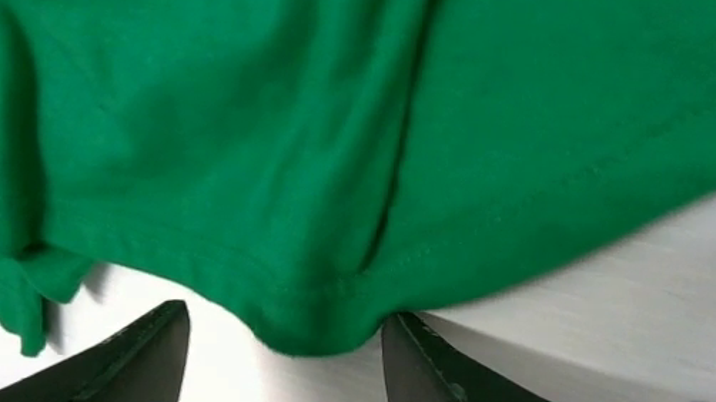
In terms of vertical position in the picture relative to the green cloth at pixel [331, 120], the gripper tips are further down.
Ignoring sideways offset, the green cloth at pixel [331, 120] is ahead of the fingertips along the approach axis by 1.6 in.
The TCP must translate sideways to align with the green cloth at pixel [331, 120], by 0.5 in to the right.
